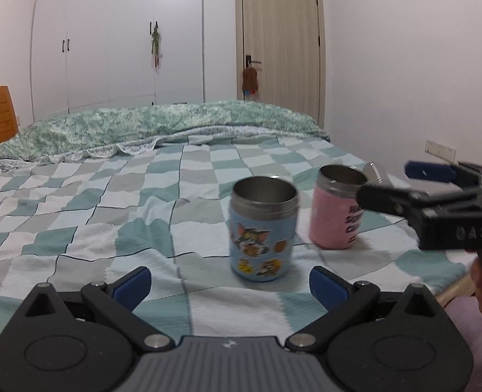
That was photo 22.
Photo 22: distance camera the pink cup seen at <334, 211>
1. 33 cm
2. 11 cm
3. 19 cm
1. 33 cm

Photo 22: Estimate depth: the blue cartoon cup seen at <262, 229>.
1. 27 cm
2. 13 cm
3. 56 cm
1. 27 cm

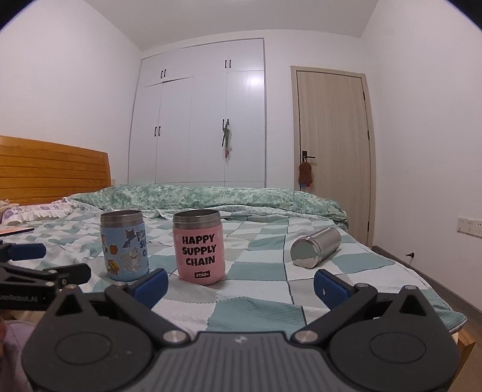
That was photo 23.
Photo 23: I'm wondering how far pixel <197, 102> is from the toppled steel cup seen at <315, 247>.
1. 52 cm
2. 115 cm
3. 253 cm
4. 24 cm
3. 253 cm

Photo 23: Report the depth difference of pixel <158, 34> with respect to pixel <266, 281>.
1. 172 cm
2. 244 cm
1. 172 cm

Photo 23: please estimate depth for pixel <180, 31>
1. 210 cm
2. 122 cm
1. 210 cm

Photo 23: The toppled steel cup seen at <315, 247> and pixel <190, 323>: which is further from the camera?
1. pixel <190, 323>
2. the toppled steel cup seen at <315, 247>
2. the toppled steel cup seen at <315, 247>

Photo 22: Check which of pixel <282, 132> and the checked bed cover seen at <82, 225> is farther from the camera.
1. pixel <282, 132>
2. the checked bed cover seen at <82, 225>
1. pixel <282, 132>

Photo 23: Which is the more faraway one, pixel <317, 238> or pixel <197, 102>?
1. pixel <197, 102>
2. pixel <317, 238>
1. pixel <197, 102>

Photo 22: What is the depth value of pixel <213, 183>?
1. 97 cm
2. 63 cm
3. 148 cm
2. 63 cm

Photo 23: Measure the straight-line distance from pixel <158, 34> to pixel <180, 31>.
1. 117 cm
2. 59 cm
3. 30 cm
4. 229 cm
3. 30 cm

